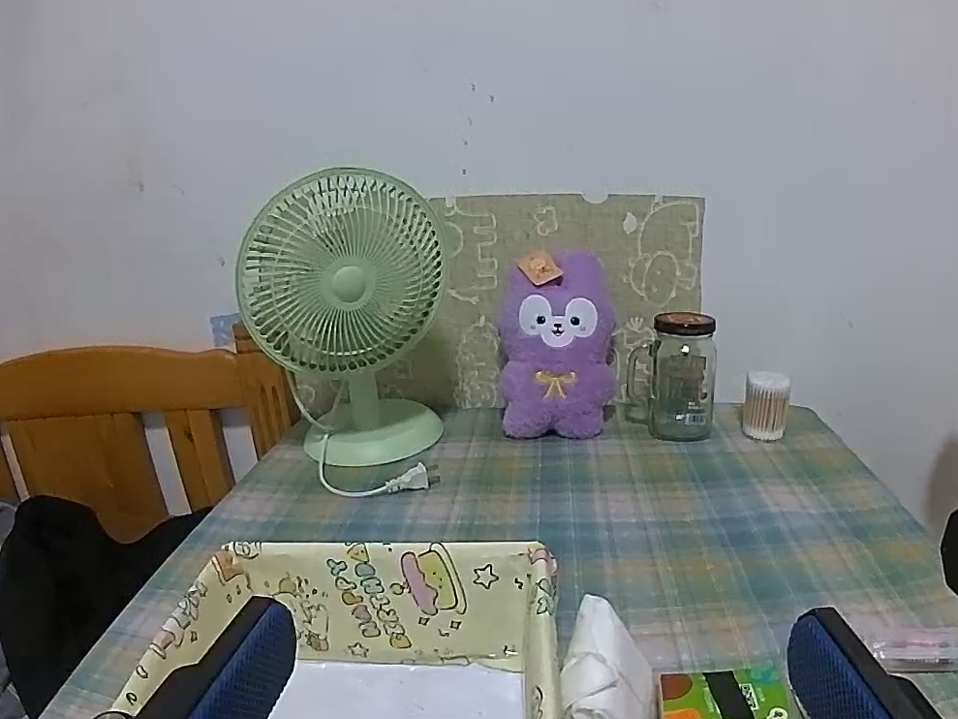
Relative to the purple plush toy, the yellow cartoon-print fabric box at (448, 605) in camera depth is closer.
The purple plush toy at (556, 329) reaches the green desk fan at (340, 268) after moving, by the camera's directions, 0.208 metres left, 0.037 metres up and 0.151 metres back.
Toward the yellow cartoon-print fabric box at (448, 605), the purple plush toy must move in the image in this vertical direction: down.
